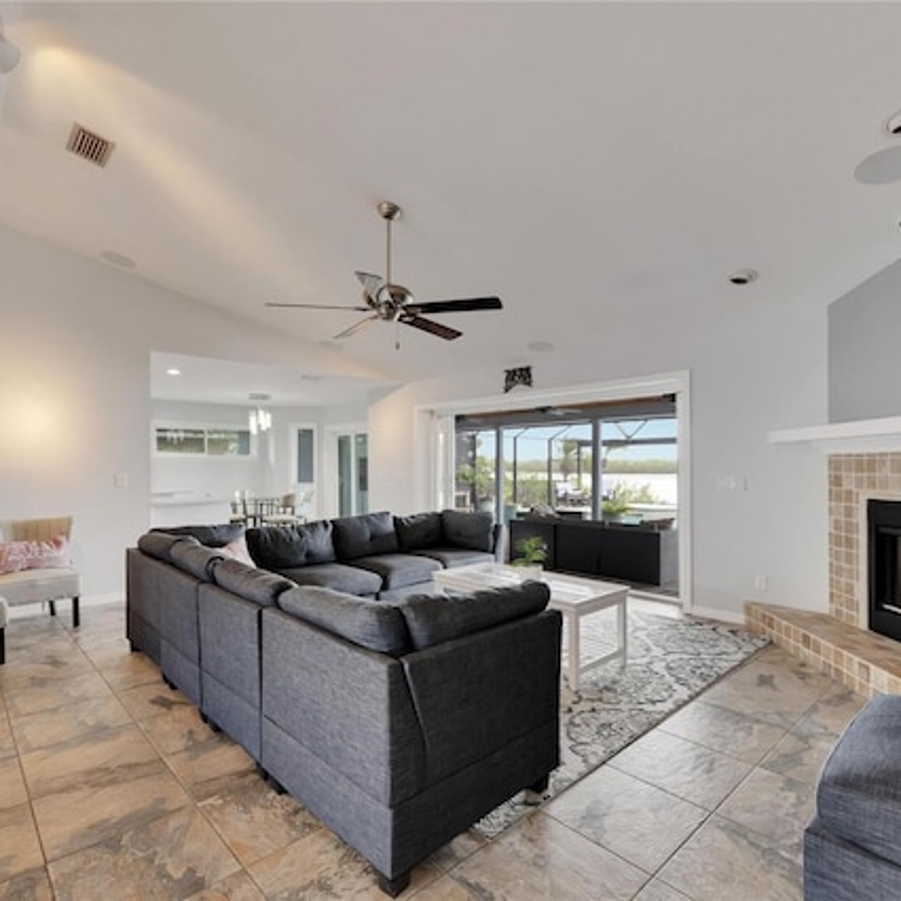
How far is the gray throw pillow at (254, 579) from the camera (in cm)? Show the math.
Endpoints: (214, 561), (290, 589)
True size ~ 36.4 cm
Size in pixels = sqrt((290 - 214)**2 + (589 - 561)**2) = 81 px
Focal length ~ 570 px
Depth = focal length * true size / size in pixels = 570 * 36.4 / 81 = 256.1 cm
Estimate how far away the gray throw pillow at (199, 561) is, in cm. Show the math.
Endpoints: (170, 550), (213, 567)
True size ~ 24.8 cm
Size in pixels = sqrt((213 - 170)**2 + (567 - 550)**2) = 46 px
Depth = focal length * true size / size in pixels = 570 * 24.8 / 46 = 307.3 cm
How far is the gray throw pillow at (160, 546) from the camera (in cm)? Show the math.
Endpoints: (136, 547), (184, 536)
True size ~ 30.7 cm
Size in pixels = sqrt((184 - 136)**2 + (547 - 536)**2) = 49 px
Depth = focal length * true size / size in pixels = 570 * 30.7 / 49 = 357.1 cm
